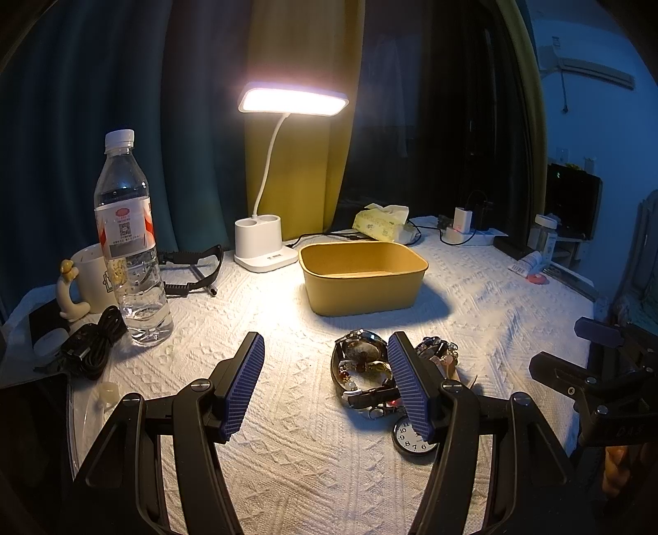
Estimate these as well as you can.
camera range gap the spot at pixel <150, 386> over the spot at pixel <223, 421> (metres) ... 0.108
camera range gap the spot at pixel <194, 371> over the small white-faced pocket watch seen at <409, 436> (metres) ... 0.053
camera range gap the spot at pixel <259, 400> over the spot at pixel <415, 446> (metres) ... 0.043
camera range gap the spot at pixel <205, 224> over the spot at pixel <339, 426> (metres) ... 0.281
